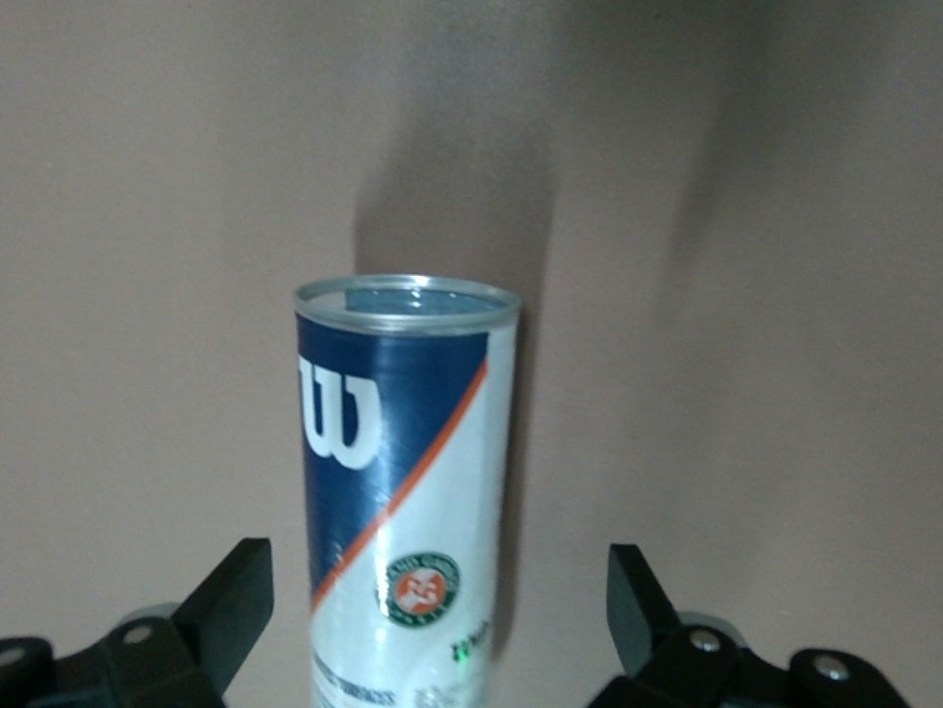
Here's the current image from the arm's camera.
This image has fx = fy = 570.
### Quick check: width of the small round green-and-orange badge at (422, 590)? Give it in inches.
The small round green-and-orange badge at (422, 590): about 0.9 inches.

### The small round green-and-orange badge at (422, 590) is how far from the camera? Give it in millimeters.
The small round green-and-orange badge at (422, 590) sits about 187 millimeters away.

